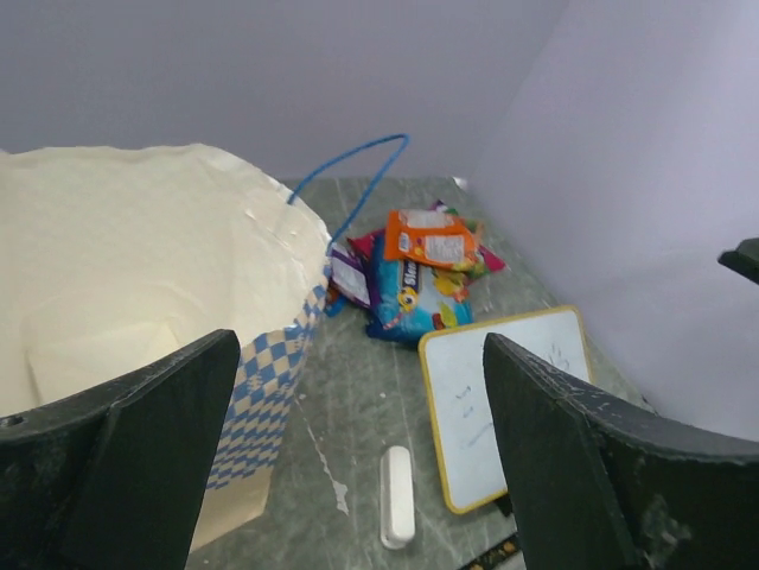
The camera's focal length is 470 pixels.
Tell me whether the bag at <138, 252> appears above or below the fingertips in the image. above
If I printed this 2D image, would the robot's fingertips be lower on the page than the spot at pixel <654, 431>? no
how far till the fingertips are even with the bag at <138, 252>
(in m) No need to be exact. 0.26m
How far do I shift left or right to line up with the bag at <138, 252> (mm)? left: 256mm
